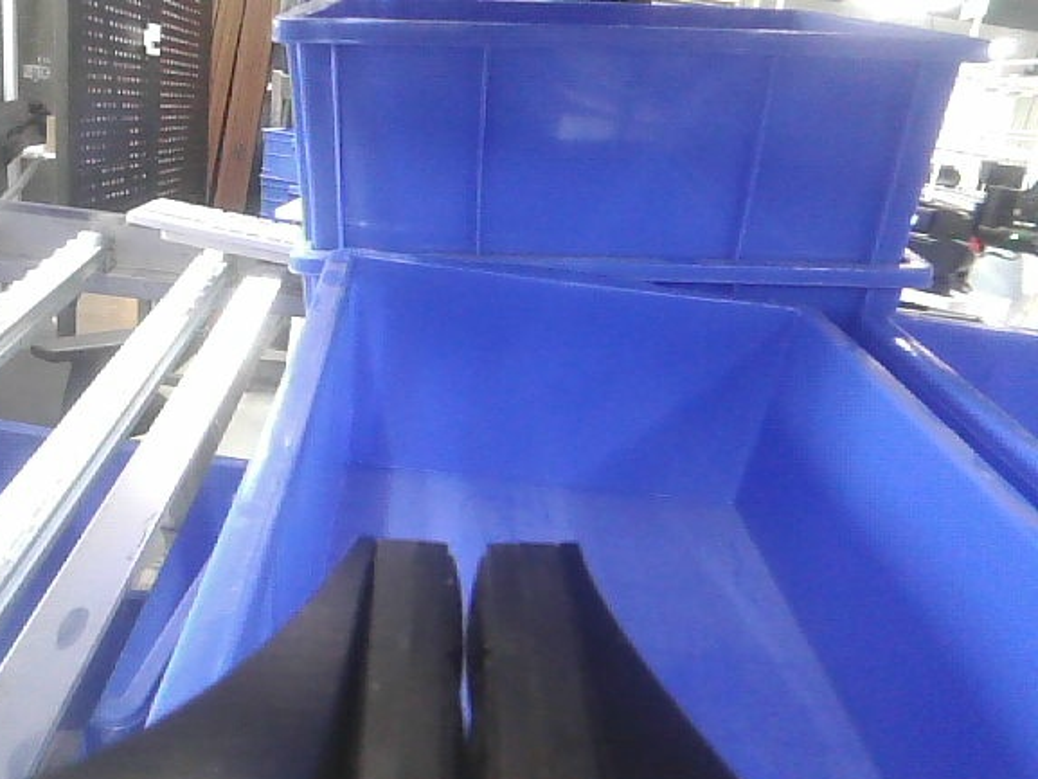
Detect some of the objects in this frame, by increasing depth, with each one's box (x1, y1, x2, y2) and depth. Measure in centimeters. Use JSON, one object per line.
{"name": "blue plastic bin", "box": [275, 0, 986, 264], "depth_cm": 59.9}
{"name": "blue plastic bin", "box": [288, 243, 932, 326], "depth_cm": 66.4}
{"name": "blue plastic bin", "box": [862, 313, 1038, 506], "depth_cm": 68.0}

